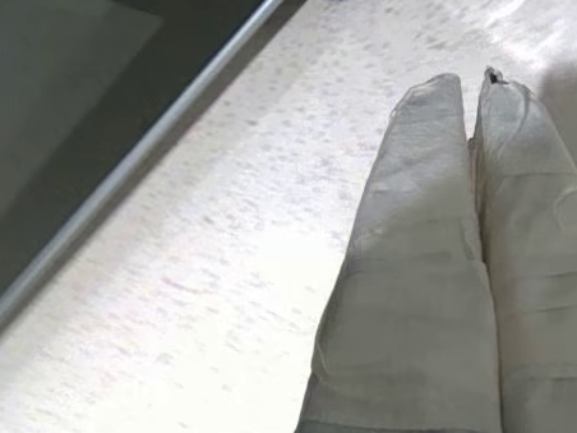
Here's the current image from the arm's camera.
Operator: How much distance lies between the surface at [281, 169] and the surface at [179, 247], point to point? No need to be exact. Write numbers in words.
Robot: seventy millimetres
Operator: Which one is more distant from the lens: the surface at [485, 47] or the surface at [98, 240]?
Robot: the surface at [98, 240]
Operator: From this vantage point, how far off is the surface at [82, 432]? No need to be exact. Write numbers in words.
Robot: four hundred fifty millimetres
